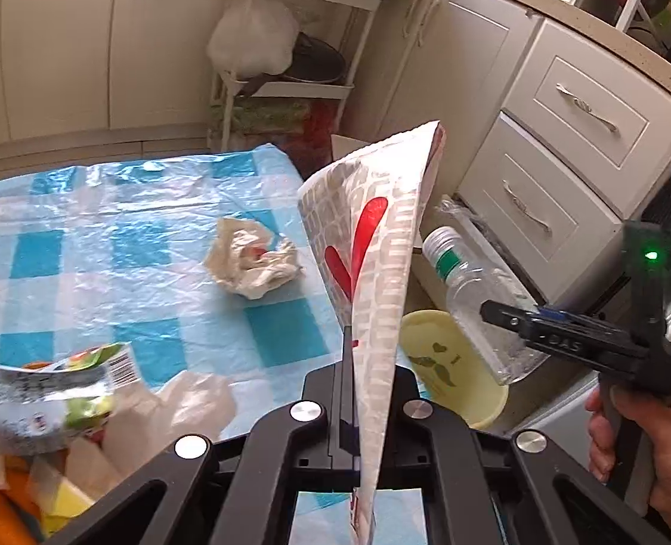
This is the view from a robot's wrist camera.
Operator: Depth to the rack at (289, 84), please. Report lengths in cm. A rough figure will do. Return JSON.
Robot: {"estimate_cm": 84}
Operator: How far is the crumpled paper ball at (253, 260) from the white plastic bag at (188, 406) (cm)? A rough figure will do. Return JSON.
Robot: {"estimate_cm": 13}
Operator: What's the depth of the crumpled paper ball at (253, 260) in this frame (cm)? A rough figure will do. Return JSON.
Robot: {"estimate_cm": 29}
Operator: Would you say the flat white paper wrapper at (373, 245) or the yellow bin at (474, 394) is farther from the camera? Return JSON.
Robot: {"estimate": "yellow bin"}
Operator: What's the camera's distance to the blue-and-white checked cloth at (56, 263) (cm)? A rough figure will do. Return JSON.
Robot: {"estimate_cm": 26}
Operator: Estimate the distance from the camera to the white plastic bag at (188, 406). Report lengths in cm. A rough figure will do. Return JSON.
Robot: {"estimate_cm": 19}
